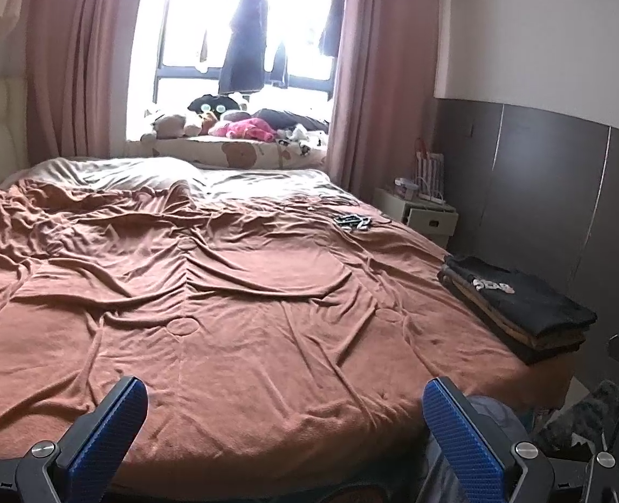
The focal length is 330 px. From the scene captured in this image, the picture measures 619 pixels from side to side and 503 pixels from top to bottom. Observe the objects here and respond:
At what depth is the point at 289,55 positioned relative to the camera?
7.444 ft

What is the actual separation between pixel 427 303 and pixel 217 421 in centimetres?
52.3

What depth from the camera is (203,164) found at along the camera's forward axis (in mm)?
1842

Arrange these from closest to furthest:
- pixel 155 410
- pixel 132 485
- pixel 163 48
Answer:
pixel 132 485, pixel 155 410, pixel 163 48

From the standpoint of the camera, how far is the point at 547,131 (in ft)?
4.379

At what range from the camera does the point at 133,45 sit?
4.585ft

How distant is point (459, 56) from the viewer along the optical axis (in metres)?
1.839

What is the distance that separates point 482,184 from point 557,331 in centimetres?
150.5

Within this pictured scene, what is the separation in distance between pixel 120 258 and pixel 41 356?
390 mm

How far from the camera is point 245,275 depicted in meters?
0.726

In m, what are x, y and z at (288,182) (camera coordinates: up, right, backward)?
(0.352, -0.102, -1.663)

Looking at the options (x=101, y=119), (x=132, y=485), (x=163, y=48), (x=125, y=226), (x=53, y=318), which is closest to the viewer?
(x=132, y=485)

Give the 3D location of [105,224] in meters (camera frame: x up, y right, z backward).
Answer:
(0.090, -0.589, -0.832)

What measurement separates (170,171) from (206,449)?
1234mm

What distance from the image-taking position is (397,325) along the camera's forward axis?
0.605 m

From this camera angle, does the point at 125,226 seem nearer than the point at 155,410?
No

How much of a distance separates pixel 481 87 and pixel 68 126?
244.6 cm

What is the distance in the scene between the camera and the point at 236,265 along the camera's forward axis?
0.762 metres

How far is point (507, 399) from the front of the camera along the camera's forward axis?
0.471m

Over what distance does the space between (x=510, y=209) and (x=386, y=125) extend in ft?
2.968

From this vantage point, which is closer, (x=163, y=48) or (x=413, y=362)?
(x=413, y=362)

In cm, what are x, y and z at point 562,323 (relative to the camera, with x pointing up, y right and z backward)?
(-12.9, 52.0, -51.7)

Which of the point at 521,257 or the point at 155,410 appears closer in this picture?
the point at 155,410
